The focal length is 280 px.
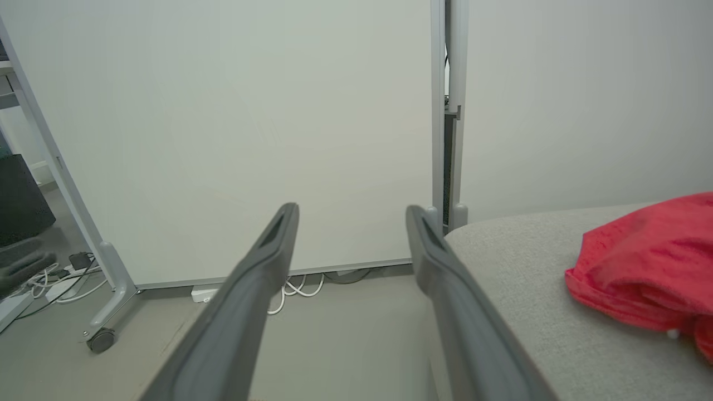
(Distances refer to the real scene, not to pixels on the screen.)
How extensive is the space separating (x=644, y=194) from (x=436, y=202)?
609 millimetres

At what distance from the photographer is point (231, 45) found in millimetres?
591

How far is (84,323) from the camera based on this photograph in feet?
2.746

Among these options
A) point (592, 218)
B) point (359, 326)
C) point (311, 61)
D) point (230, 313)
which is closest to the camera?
point (230, 313)

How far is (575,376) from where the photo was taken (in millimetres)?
213

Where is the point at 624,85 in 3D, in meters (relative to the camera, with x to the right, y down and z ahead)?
(0.649, -0.271, 0.621)

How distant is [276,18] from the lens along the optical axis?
1.874 feet

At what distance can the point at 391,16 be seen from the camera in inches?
22.53

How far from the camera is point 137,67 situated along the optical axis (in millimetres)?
607

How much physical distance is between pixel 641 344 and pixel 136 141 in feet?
3.134

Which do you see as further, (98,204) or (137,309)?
(137,309)

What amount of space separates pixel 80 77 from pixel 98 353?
0.732 m

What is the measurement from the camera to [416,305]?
30.01 inches

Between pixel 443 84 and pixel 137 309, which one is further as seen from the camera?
pixel 137 309

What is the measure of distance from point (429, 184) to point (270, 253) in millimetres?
693

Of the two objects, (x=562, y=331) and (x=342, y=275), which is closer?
(x=562, y=331)

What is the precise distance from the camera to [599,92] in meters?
0.630

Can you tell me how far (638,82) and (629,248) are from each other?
675mm

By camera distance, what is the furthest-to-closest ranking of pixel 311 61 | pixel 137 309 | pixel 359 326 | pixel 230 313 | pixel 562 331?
pixel 137 309, pixel 359 326, pixel 311 61, pixel 562 331, pixel 230 313

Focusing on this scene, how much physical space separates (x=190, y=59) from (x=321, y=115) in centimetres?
31.3

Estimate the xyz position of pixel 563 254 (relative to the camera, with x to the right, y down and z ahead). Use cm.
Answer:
(26.4, 7.1, 33.5)

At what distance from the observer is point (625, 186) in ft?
2.408

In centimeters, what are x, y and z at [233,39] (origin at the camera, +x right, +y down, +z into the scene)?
(-26.1, -34.5, 58.7)
